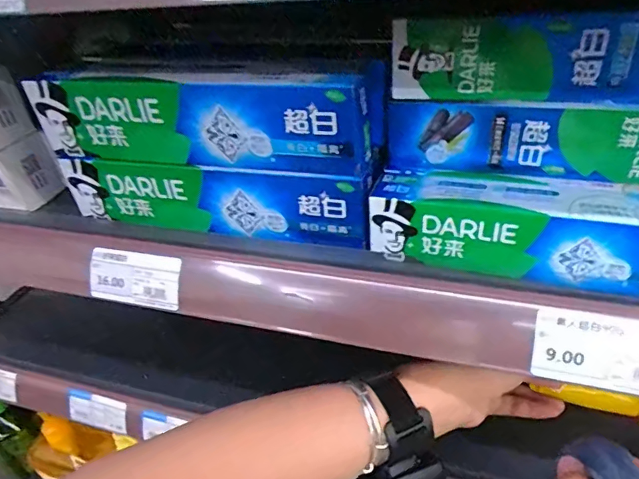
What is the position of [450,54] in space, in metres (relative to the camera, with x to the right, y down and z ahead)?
(0.074, -0.104, 0.266)

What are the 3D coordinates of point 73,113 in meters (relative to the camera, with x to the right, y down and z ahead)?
(-0.177, -0.090, 0.338)

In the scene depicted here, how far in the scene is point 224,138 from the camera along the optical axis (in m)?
0.30

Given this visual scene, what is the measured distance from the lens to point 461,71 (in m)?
0.27

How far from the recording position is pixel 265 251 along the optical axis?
13.10 inches

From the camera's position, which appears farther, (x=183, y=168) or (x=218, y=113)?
(x=183, y=168)

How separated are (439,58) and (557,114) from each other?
72 mm

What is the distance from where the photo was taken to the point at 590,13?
23.9cm

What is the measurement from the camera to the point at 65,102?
1.109 feet

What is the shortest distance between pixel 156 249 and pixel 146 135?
0.08 meters

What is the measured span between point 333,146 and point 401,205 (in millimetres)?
54

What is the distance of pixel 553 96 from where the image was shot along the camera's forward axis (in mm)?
263

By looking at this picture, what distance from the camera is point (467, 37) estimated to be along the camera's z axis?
0.26 meters

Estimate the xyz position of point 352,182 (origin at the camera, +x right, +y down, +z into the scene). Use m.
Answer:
(0.020, -0.035, 0.290)

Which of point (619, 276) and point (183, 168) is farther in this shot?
point (183, 168)

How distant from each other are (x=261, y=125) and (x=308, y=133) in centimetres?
3.0

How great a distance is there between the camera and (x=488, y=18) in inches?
9.89

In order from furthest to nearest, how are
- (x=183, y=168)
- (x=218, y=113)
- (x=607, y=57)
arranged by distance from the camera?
(x=183, y=168) > (x=218, y=113) > (x=607, y=57)

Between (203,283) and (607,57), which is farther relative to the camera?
(203,283)

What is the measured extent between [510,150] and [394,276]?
105mm

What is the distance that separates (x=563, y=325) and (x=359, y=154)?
0.494 feet

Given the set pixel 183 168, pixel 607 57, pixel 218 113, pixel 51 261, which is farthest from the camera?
pixel 51 261

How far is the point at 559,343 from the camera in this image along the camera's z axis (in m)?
0.26
